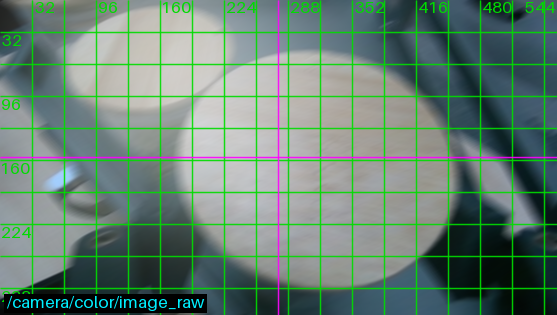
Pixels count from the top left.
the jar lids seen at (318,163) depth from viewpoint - 57 mm
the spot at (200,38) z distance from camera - 118 mm
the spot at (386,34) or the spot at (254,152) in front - the spot at (254,152)
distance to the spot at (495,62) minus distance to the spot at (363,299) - 1207 mm
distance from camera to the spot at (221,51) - 115 mm
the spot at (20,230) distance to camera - 262 mm
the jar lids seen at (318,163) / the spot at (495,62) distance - 1709 mm
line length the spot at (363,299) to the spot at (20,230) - 305 mm
